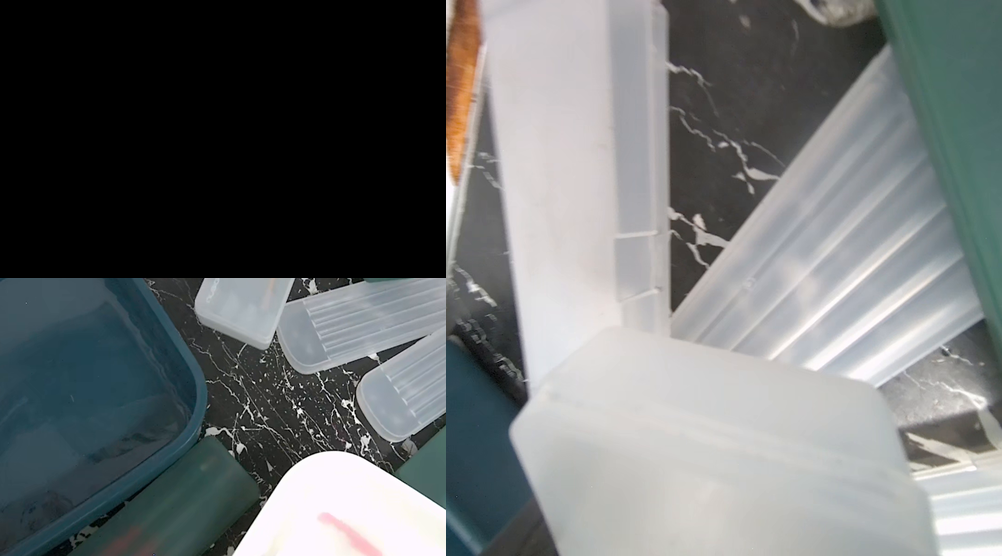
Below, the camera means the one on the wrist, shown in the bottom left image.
Tell me how far into the scene the surface at [241, 369] sits, measured from the camera. In cm, please. 38.0
Tell me how far into the scene the surface at [418, 531] sits, measured from the camera. In cm, please. 27.1
Tell me how far into the scene the surface at [417, 346] sits, measured from the camera. In cm, please. 35.7
